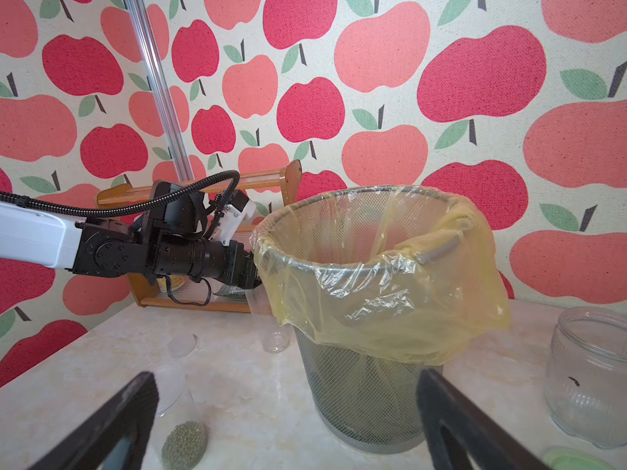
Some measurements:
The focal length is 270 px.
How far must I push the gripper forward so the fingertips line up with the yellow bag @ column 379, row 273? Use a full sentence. For the fingertips to be even with the yellow bag, the arm must advance 12 cm.
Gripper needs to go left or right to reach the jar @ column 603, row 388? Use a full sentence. In the photo, the jar @ column 603, row 388 is found to the right of the gripper.
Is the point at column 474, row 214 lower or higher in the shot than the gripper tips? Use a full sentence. The point at column 474, row 214 is higher in the shot.
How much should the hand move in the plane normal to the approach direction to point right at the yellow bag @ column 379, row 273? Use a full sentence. The alignment correction needed for the yellow bag @ column 379, row 273 in the tool frame is 8 cm to the right and 4 cm down.
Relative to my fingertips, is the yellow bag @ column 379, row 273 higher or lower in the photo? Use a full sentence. In the photo, the yellow bag @ column 379, row 273 appears higher than the fingertips.
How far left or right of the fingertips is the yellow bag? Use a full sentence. Measured left/right from the fingertips, the yellow bag sits 8 cm to the right.
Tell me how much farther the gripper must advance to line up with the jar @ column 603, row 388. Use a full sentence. For the fingertips to be even with the jar @ column 603, row 388, the arm must advance 13 cm.
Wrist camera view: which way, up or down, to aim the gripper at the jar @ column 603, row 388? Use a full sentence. As shown by the wrist cam, the gripper reaches the jar @ column 603, row 388 in aim by moving down.
